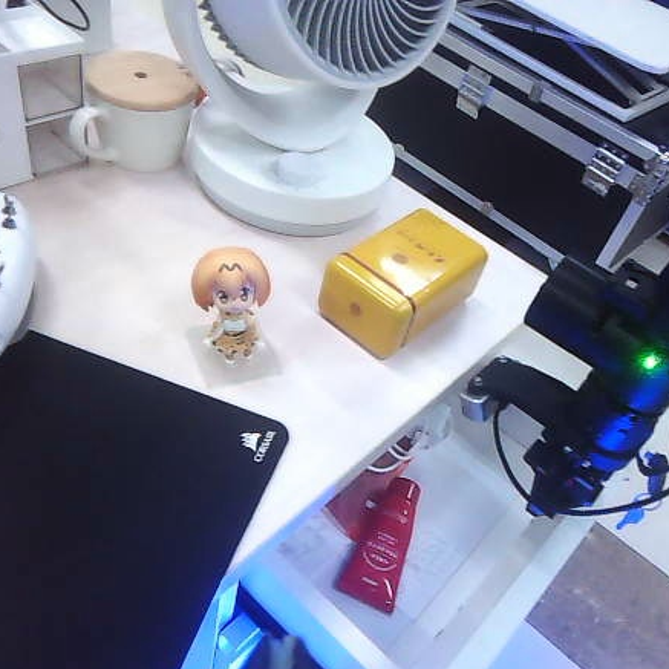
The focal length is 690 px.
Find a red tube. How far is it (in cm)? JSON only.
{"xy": [371, 574], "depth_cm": 61.6}
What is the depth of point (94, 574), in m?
0.410
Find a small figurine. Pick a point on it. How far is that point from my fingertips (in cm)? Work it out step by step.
Where the fingertips would meet: pixel (280, 647), depth: about 9.5 cm
Small figurine: pixel (231, 282), depth: about 48.1 cm
Forward = object depth - fingertip depth = 48.1 - 9.5 = 38.6 cm
Right of the fingertips: about -7.2 cm
Down from the fingertips: about -9.8 cm
Total distance = sqrt(forward^2 + right^2 + down^2) = sqrt(38.6^2 + (-7.2)^2 + (-9.8)^2) = 40.5 cm
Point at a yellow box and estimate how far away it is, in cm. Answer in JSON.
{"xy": [388, 287], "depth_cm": 55.6}
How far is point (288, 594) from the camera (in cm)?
53.9
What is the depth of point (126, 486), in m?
0.453
